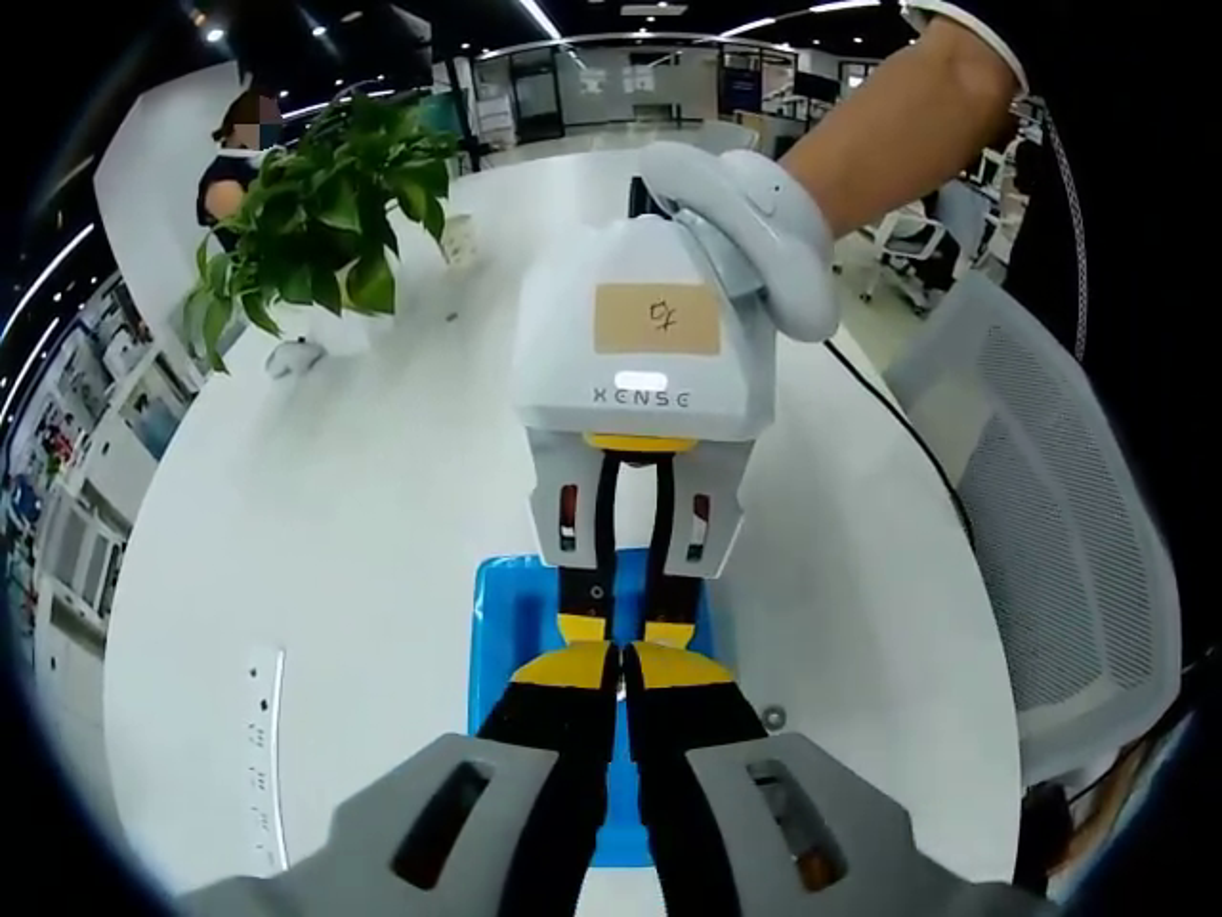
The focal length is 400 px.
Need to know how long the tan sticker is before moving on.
2.7 centimeters
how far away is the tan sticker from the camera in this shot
8.5 centimeters
